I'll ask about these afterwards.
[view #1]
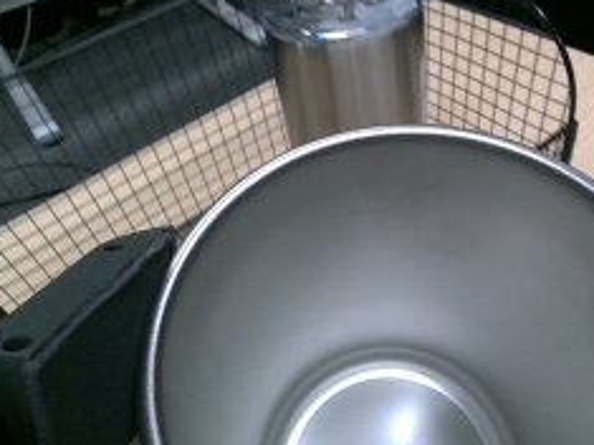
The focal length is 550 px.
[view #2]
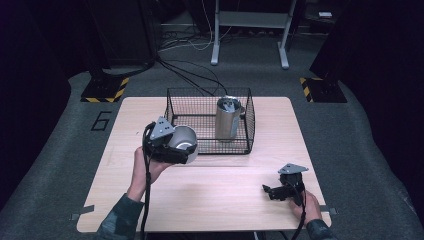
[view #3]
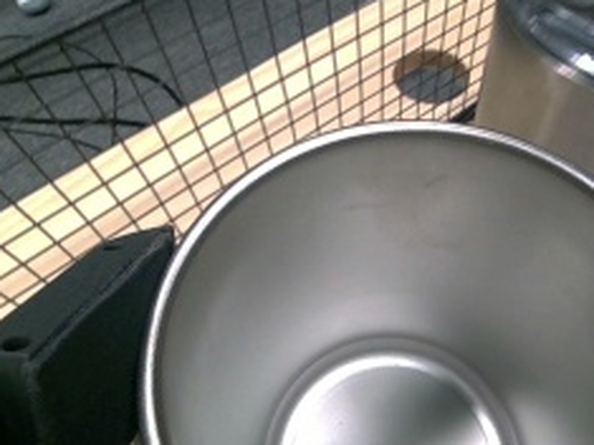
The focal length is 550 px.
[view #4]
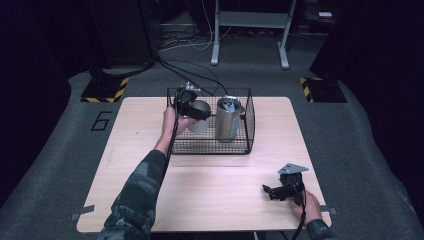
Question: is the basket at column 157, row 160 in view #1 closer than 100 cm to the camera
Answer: yes

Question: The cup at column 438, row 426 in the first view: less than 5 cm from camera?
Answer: no

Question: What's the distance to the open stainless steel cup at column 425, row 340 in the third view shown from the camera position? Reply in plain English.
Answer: It's roughly 11.6 cm from the lens.

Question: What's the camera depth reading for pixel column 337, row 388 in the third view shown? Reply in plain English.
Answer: 11.4 cm or so.

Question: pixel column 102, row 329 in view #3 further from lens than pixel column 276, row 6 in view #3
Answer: no

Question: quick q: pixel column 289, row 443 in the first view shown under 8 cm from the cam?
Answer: no

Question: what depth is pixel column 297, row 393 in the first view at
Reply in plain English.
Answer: The depth is 11.0 cm.

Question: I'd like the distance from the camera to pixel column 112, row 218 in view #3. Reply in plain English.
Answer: Around 32.5 cm.

